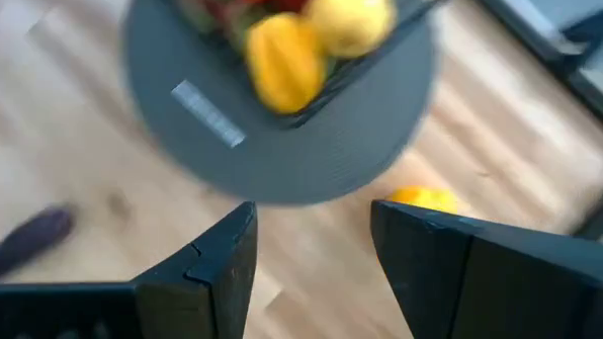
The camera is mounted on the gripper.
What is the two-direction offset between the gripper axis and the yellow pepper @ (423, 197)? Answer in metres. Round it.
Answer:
right: 0.13 metres; down: 0.10 metres
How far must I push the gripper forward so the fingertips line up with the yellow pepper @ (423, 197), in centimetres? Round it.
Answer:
19 centimetres
